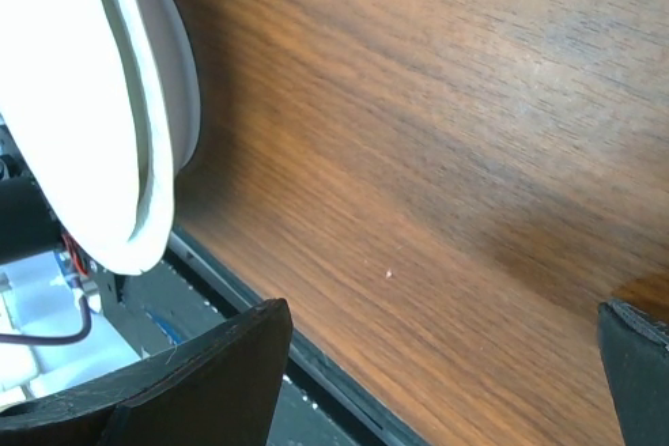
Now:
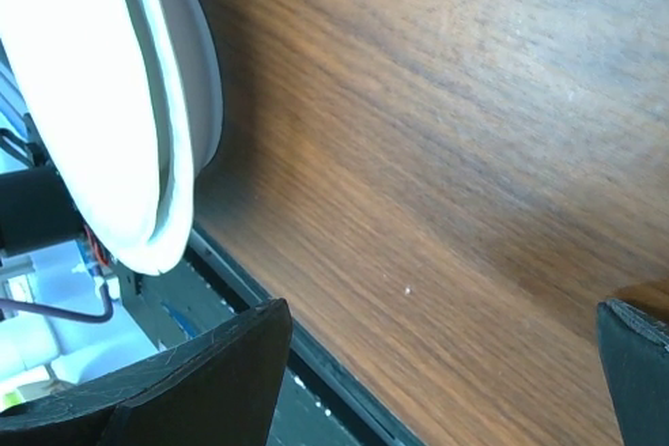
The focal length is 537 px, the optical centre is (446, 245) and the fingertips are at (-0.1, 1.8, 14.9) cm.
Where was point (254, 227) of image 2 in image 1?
[235, 223]
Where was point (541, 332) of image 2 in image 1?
[519, 303]
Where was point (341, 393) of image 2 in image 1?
[328, 387]
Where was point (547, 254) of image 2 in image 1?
[521, 226]
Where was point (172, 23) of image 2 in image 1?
[148, 21]
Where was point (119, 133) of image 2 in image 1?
[96, 135]
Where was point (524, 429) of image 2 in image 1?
[507, 402]
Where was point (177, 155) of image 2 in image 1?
[156, 151]
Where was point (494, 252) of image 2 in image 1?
[470, 227]
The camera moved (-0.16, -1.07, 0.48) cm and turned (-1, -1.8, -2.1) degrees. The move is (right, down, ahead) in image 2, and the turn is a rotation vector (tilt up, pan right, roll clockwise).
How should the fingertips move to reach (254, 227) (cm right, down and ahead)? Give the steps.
Match in image 1: (235, 223)
Lens distortion: small
Without the rotation = (235, 223) rotated by (1, 1.8, 2.1) degrees = (255, 207)
Shift in y = 207 − 227 = -20 px
Pixels from centre = 207 − 245 = -38 px
Depth = (focal length × move down − pixels from centre × move ahead) / shift = (537 × (-1.07) − (-38) × 0.48) / (-20) = (-574.59 − (-18.24)) / (-20) = -556.35 / (-20) = 27.8 cm
Right of the camera = (x − centre x) × depth / focal length = (254 − 446) × 27.8 / 537 = -9.9 cm
Down from the camera = (y − centre y) × depth / focal length = (227 − 245) × 27.8 / 537 = -0.9 cm
From the fingertips = (right, down, depth) − fingertips = (-9.9, -0.9, 27.8) − (-0.1, 1.8, 14.9) = (-9.8, -2.7, 12.9) cm
Is that point where the fingertips would close? no
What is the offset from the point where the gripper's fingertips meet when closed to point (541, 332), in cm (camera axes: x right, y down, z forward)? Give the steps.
Match in image 1: (519, 303)
Lens distortion: small
Without the rotation = (519, 303) rotated by (1, 1.8, 2.1) degrees = (534, 297)
Shift in y = 297 − 332 = -35 px
Pixels from centre = 297 − 245 = 52 px
Depth = (focal length × move down − pixels from centre × move ahead) / shift = (537 × (-1.07) − 52 × 0.48) / (-35) = (-574.59 − 24.96) / (-35) = -599.55 / (-35) = 17.1 cm
Right of the camera = (x − centre x) × depth / focal length = (541 − 446) × 17.1 / 537 = 3.0 cm
Down from the camera = (y − centre y) × depth / focal length = (332 − 245) × 17.1 / 537 = 2.8 cm
From the fingertips = (right, down, depth) − fingertips = (3.0, 2.8, 17.1) − (-0.1, 1.8, 14.9) = (3.1, 1.0, 2.2) cm
Is that point where the fingertips would close? no
